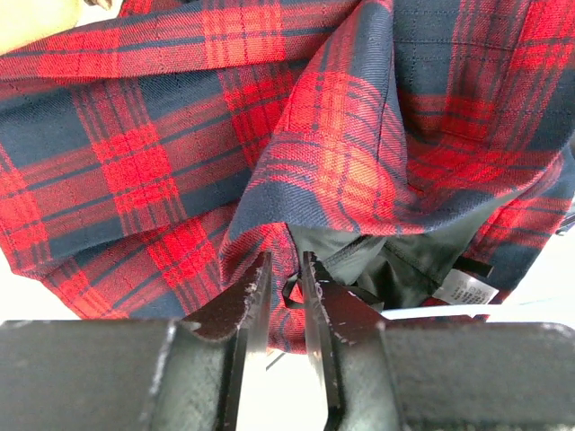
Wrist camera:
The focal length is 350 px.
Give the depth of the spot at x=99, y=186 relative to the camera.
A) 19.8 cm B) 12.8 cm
A) 19.8 cm
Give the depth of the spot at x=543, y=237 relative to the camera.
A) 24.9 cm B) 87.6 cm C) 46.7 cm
A) 24.9 cm
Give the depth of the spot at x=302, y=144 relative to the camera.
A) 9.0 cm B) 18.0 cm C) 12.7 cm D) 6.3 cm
C) 12.7 cm
